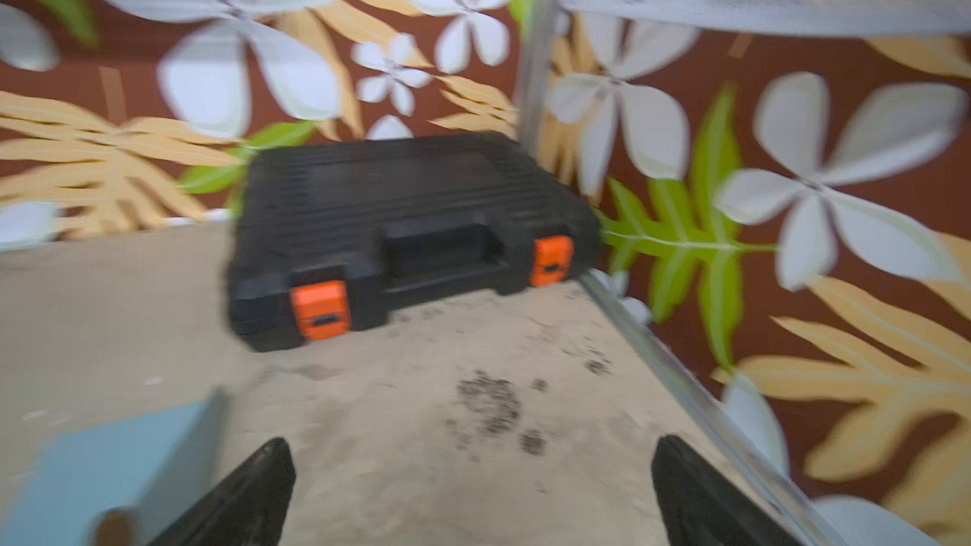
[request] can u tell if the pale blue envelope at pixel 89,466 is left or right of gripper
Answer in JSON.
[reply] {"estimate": "left"}
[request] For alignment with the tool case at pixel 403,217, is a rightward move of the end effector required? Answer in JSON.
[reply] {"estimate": false}
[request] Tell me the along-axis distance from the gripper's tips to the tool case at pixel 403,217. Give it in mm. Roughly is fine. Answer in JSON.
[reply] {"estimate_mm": 279}
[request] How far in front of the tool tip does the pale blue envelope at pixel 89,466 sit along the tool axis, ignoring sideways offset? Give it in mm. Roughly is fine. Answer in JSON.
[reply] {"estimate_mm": 96}
